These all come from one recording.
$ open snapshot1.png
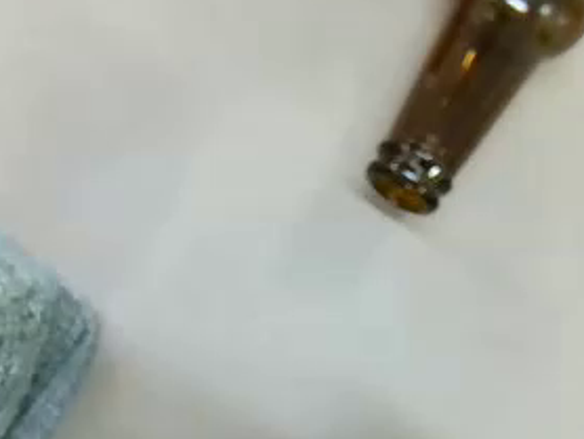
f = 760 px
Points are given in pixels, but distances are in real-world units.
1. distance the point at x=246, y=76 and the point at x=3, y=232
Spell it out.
Four inches.
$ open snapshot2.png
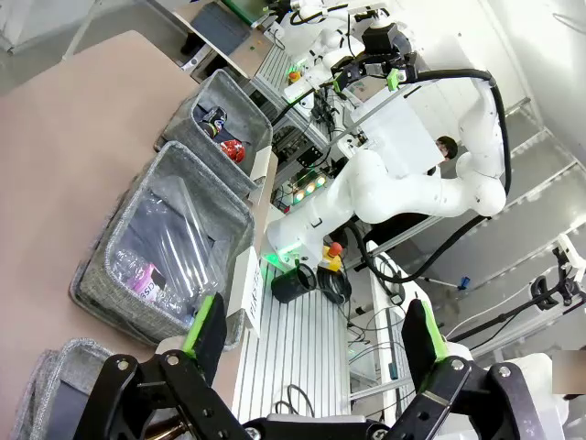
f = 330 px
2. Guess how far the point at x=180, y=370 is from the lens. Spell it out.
Three inches.
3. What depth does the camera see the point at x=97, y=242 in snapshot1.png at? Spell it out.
Nine inches.
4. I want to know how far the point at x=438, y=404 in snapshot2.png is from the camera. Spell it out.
Three inches.
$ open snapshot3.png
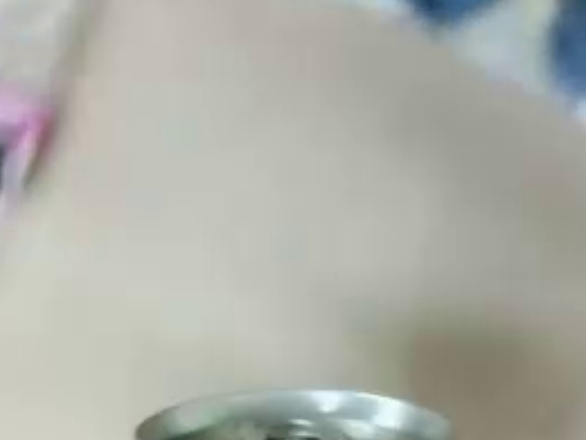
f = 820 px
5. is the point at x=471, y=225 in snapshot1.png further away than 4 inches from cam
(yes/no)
Yes.
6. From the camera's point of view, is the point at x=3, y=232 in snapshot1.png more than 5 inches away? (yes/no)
Yes.
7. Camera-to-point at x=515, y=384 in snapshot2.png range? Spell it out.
Three inches.
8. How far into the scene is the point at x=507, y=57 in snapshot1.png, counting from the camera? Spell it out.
Nine inches.
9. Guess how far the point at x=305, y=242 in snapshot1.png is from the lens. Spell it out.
Nine inches.
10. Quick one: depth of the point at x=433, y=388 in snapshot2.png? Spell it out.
Three inches.
